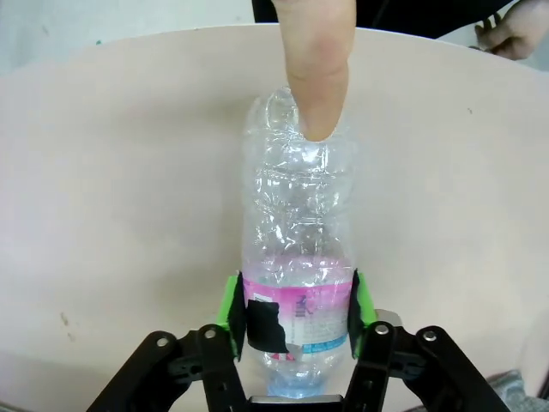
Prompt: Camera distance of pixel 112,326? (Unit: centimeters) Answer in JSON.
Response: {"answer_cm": 16.8}

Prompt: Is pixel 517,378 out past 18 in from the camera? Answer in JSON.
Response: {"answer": false}

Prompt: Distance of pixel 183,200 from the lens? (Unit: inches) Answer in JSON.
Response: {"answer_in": 6.4}

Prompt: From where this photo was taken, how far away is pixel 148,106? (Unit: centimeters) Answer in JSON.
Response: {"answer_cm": 15.2}

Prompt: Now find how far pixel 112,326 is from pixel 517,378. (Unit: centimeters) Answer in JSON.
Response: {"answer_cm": 35.8}

